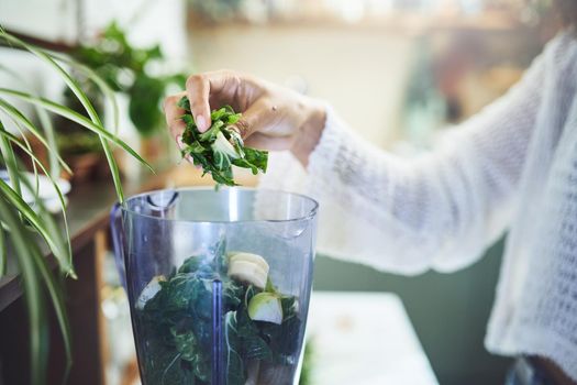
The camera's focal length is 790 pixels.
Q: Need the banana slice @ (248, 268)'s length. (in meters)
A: 0.032 m
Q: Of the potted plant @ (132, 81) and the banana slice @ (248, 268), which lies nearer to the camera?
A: The banana slice
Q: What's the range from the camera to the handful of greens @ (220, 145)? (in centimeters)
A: 57.3 cm
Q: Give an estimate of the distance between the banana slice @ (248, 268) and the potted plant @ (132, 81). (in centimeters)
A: 68.7 cm
